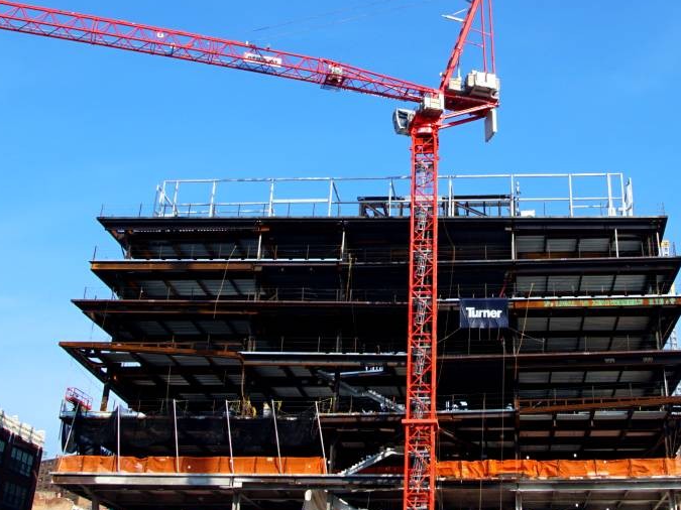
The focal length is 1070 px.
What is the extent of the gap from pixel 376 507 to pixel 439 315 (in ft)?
39.0

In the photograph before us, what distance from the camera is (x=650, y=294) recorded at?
208 feet

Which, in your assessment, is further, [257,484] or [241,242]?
[241,242]

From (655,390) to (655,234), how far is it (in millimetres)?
9938

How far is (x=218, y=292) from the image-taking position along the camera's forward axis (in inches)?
2723

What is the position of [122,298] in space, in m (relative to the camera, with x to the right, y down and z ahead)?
(-13.53, 2.74, 68.47)

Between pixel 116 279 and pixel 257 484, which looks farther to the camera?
pixel 116 279

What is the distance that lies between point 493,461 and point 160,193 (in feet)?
97.1

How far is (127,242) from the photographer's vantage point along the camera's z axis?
233 ft

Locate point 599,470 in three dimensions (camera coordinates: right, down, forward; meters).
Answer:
(13.96, 11.60, 56.42)

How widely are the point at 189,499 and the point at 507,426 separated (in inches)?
742

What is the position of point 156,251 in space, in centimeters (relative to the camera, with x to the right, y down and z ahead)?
(-1188, -24, 7117)

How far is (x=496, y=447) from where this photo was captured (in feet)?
215

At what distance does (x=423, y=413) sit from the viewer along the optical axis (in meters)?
57.7

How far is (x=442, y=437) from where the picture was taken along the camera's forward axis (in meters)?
62.5

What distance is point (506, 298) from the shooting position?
205ft

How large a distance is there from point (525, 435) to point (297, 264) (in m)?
17.7

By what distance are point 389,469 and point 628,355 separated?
1509 centimetres

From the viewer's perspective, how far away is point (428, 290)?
6172 centimetres

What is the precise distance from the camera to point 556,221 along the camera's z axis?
2622 inches

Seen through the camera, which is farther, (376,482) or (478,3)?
(478,3)
